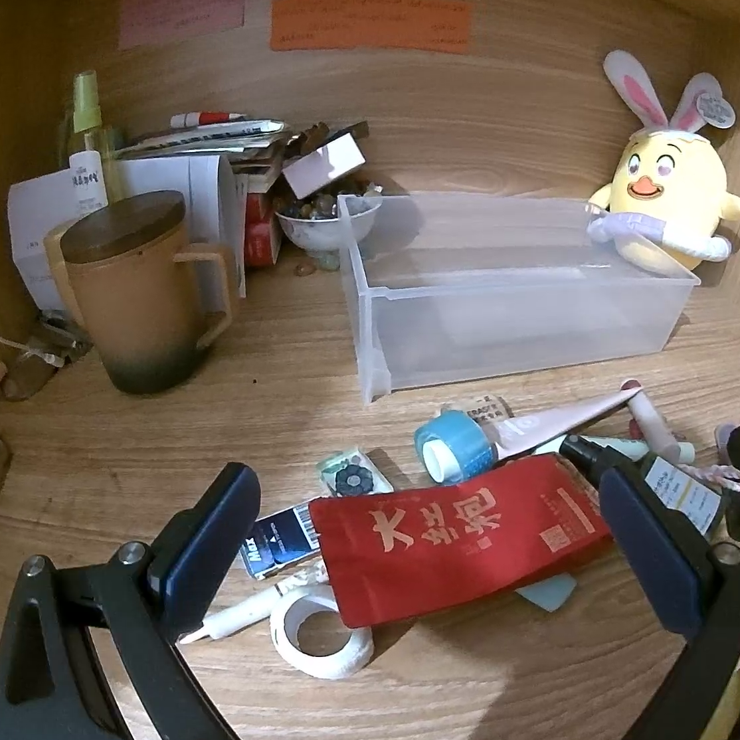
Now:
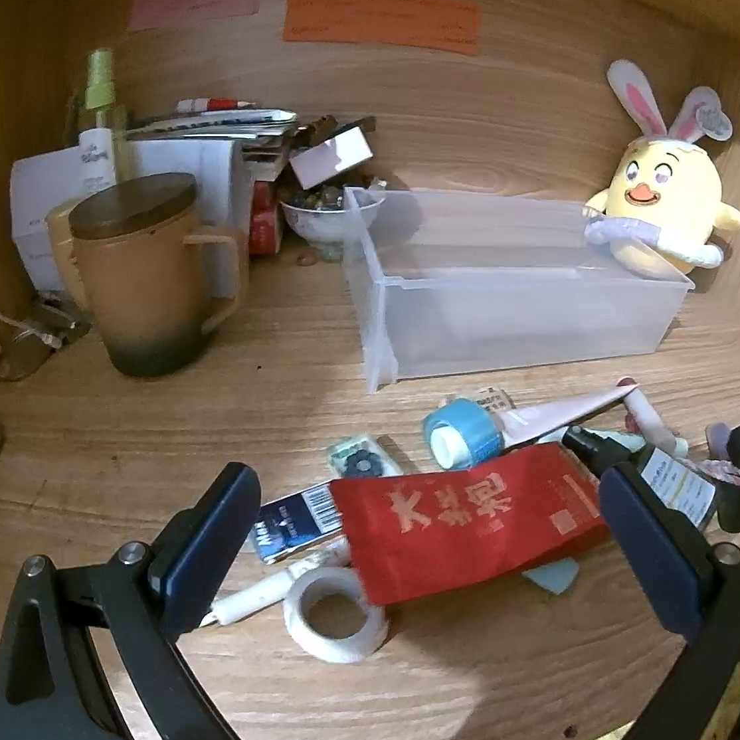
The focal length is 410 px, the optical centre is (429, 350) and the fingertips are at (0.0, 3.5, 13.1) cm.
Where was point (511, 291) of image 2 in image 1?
[504, 296]
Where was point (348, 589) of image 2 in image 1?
[332, 608]
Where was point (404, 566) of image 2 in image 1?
[385, 587]
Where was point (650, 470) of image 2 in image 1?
[652, 479]
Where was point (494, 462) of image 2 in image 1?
[486, 475]
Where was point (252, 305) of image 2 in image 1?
[249, 318]
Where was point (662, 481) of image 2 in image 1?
[664, 491]
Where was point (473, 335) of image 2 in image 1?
[472, 342]
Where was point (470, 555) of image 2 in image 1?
[456, 574]
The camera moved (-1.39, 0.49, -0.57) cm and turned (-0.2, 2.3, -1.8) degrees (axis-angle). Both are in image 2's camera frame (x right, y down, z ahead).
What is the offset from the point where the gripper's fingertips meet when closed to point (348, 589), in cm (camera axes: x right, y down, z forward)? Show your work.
In image 1: (332, 608)
Lens distortion: too large to triangulate
Estimated depth ~ 14.6 cm
Right of the camera ~ -3.3 cm
Down from the camera ~ 9.9 cm
Offset = (right, down, depth) - fingertips = (-3.3, 9.9, 14.6) - (0.0, 3.5, 13.1) = (-3.3, 6.4, 1.5) cm
Is that point where the fingertips would close? no
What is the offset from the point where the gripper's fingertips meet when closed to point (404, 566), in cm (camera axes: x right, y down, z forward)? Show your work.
In image 1: (385, 587)
Lens distortion: too large to triangulate
Estimated depth ~ 12.4 cm
Right of the camera ~ -0.8 cm
Down from the camera ~ 7.3 cm
Offset = (right, down, depth) - fingertips = (-0.8, 7.3, 12.4) - (0.0, 3.5, 13.1) = (-0.8, 3.8, -0.7) cm
Is that point where the fingertips would close? no
